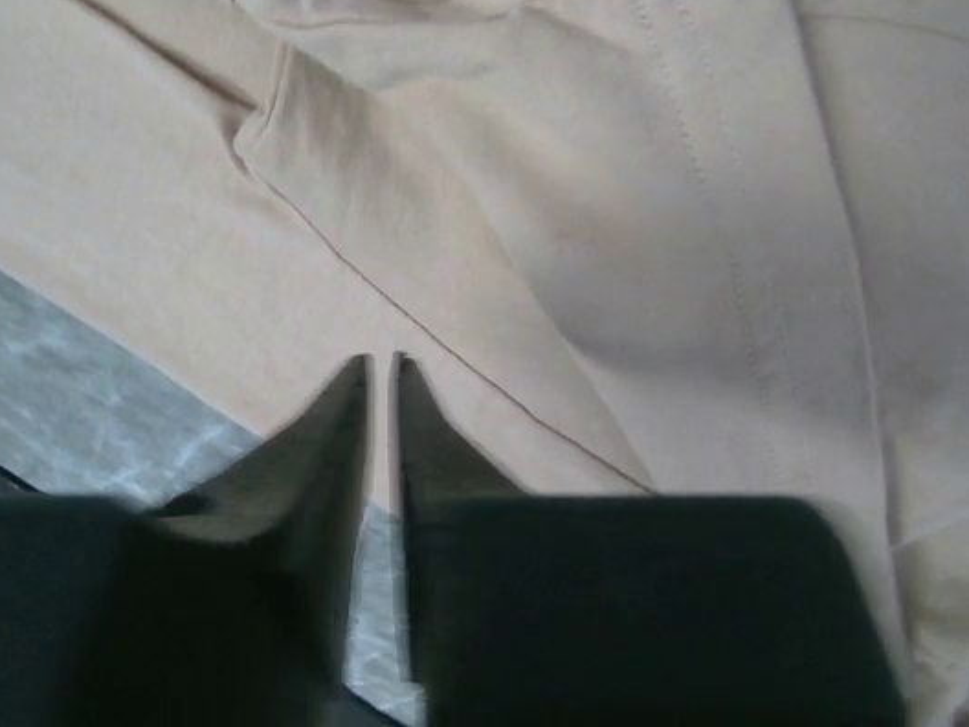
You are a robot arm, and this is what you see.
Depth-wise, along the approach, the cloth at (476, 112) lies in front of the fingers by 5 centimetres.
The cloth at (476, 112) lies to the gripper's right.
